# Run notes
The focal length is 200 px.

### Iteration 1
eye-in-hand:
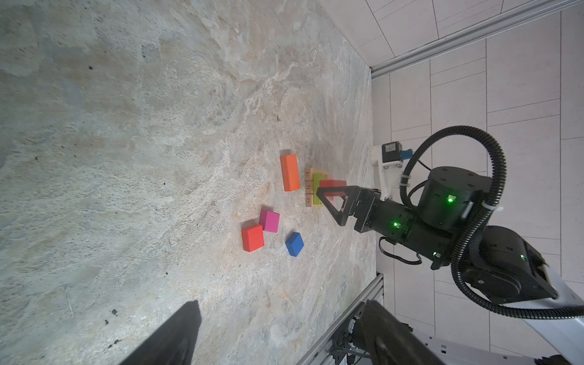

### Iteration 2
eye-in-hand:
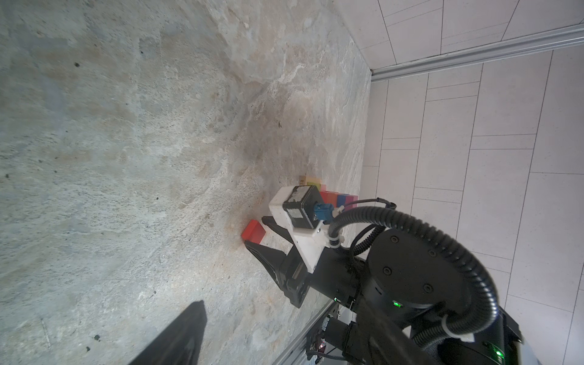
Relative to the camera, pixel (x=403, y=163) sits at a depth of 75 centimetres.
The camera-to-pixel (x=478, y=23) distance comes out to 52 centimetres.
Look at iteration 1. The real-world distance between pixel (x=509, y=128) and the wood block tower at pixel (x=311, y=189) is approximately 63 centimetres.
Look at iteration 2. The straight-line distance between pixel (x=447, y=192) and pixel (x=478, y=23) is 43 centimetres.
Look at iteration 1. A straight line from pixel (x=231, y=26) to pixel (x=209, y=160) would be 19 centimetres long.
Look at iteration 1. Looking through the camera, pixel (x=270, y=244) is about 34 centimetres away.
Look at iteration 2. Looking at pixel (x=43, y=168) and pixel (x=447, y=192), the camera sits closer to pixel (x=43, y=168).
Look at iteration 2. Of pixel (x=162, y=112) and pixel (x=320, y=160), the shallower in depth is pixel (x=162, y=112).
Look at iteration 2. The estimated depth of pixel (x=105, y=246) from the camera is 17 centimetres.
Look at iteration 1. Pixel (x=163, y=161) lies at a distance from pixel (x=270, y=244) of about 20 centimetres.
